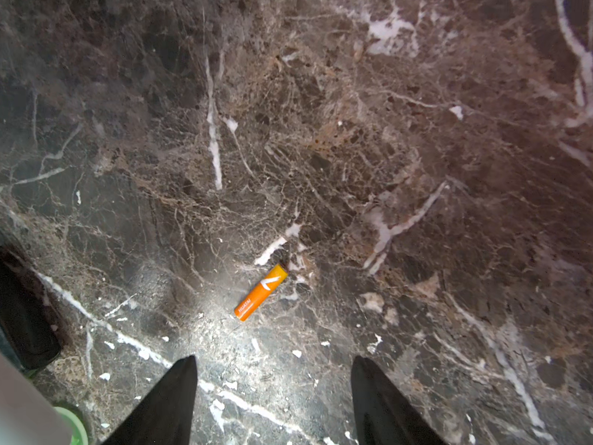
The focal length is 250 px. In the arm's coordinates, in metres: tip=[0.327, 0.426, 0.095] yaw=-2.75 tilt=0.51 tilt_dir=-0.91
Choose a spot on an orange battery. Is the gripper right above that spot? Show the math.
Orange battery: at (276, 275)
Going straight down, the gripper lands at: (286, 312)
Offset right in the image ≈ -0.005 m
Offset up in the image ≈ 0.025 m
Image right, in the arm's axes = (cos(yaw), sin(yaw)) = (cos(-2.75), sin(-2.75)) = (-0.924, -0.382)
Image up, in the arm's axes = (-sin(yaw), cos(yaw)) = (0.382, -0.924)
Move = offset right × image right + offset up × image up = -0.005 × (-0.924, -0.382) + 0.025 × (0.382, -0.924) = (0.014, -0.021) m
Target = tip + move = (0.327, 0.426) + (0.014, -0.021) = (0.341, 0.405) m
Length of the move = √(0.014² + (-0.021)²) = 0.025 m
Lined up (within 0.02 m)? 0.025 ≥ 0.02, so no
